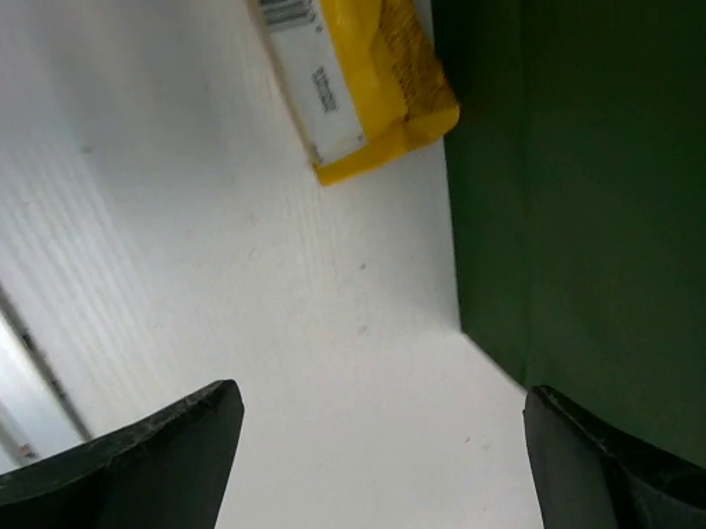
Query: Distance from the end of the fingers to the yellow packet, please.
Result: 10.9 cm
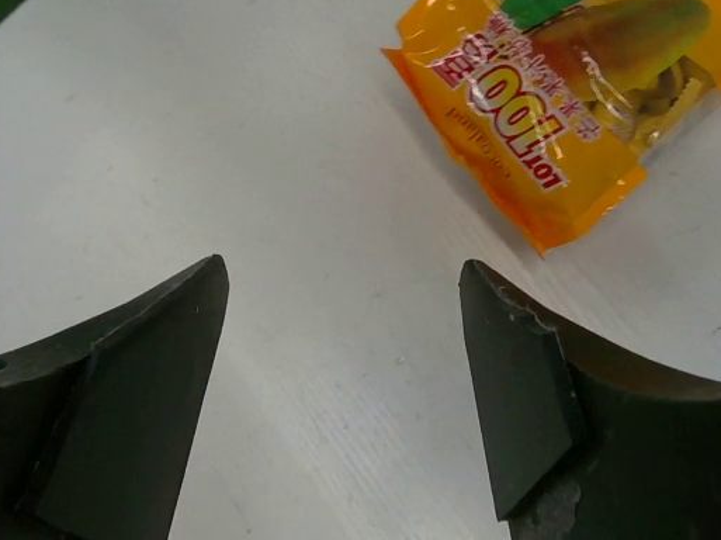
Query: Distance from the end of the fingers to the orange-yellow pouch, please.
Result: 17.7 cm
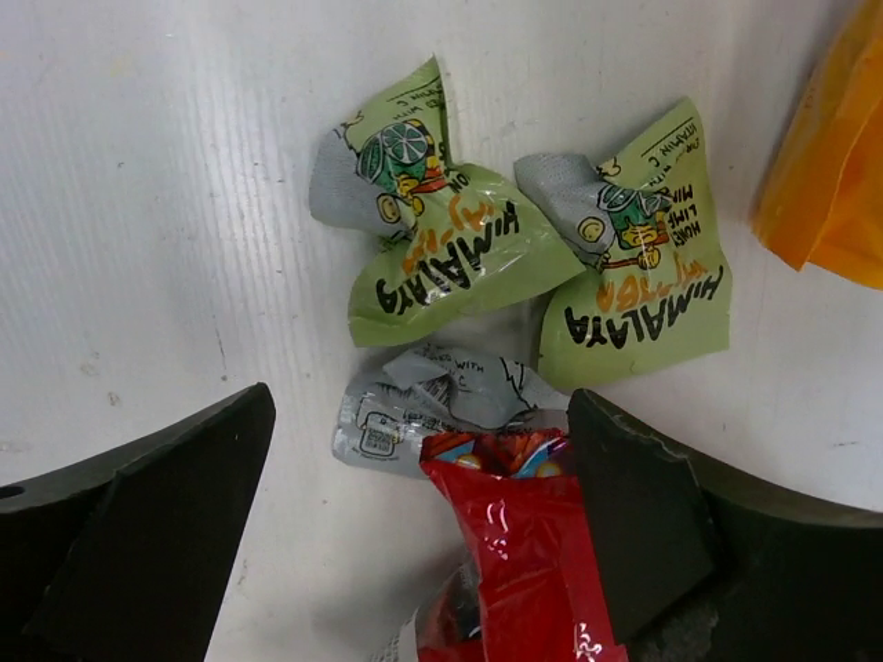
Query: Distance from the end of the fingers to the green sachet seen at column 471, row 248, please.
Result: 7.1 cm
